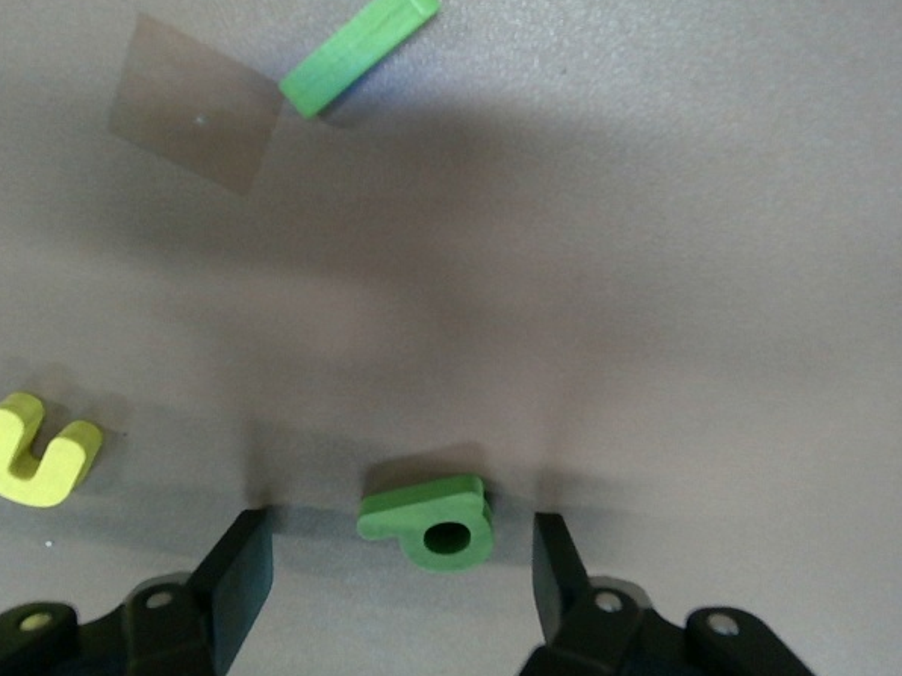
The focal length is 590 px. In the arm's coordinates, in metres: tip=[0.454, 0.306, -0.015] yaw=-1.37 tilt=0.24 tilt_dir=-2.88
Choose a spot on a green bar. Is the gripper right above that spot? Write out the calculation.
Green bar: pixel (406, 5)
Going straight down, the gripper lands at: (407, 537)
Error right in the picture ≈ 0.004 m
Error up in the picture ≈ 0.130 m
Picture right, in the arm's axes = (cos(yaw), sin(yaw)) = (cos(-1.37), sin(-1.37)) = (0.199, -0.980)
Picture up, in the arm's axes = (-sin(yaw), cos(yaw)) = (0.980, 0.199)
Move = error right · picture right + error up · picture up = 0.004 · (0.199, -0.980) + 0.130 · (0.980, 0.199) = (0.128, 0.022) m
New position = tip + move = (0.454, 0.306) + (0.128, 0.022) = (0.582, 0.328) m
Length of the move = √(0.128² + 0.022²) = 0.130 m
Lined up (within 0.02 m)? 0.130 ≥ 0.02, so no
